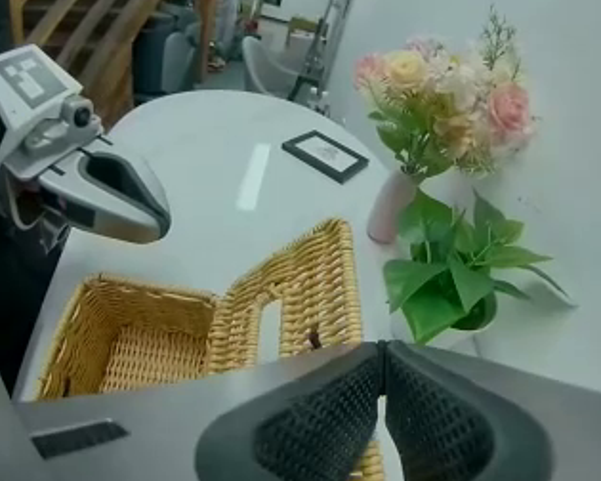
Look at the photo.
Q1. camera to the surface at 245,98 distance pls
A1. About 29.4 in.

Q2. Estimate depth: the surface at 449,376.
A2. The depth is 3.0 in.

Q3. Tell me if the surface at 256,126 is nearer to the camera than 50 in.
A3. Yes.

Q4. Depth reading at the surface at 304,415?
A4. The depth is 3.0 in.

